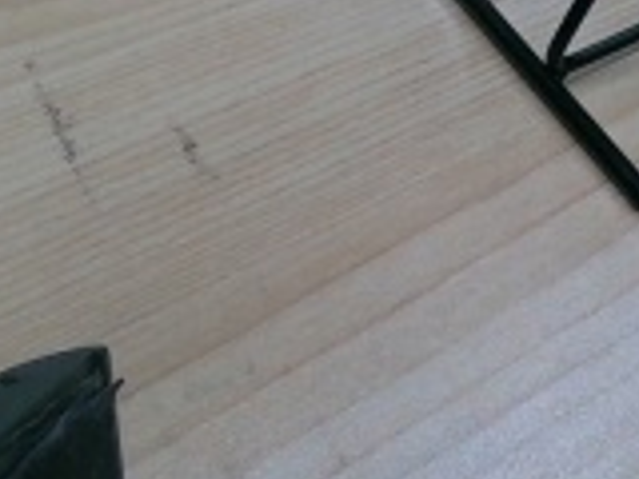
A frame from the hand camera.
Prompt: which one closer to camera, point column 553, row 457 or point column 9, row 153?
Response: Of point column 553, row 457 and point column 9, row 153, nearest the camera position is point column 553, row 457.

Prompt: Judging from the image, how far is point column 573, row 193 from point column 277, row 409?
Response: The estimated distance from point column 277, row 409 to point column 573, row 193 is 2.7 inches.

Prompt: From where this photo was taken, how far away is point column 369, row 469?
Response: Point column 369, row 469 lies at roughly 5.5 inches from the camera.

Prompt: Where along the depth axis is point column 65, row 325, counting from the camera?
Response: Point column 65, row 325 sits 6.3 inches from the camera.

